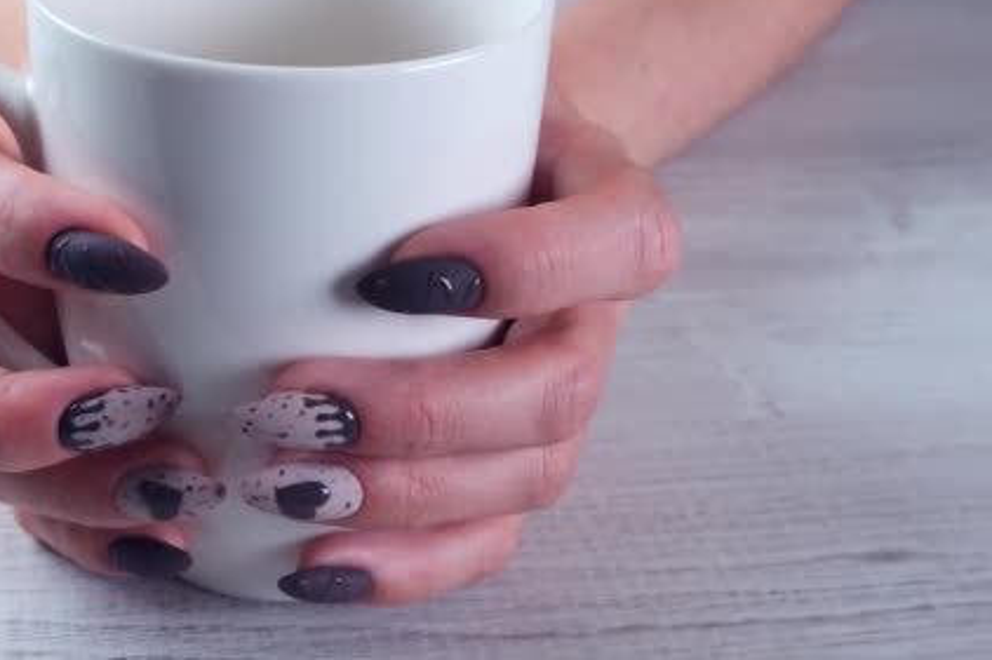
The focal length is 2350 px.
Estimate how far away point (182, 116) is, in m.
0.373
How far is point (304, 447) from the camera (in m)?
0.401
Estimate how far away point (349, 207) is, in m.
0.380
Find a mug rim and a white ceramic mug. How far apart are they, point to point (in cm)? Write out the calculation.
Mug rim: at (273, 71), depth ≈ 36.7 cm
White ceramic mug: at (252, 149), depth ≈ 37.3 cm
Offset across the image ≈ 1.2 cm
Depth offset = 37.3 - 36.7 = 0.6 cm
Distance = √(offset across the image² + depth offset²) = √(1.2² + 0.6²) = 1.3 cm
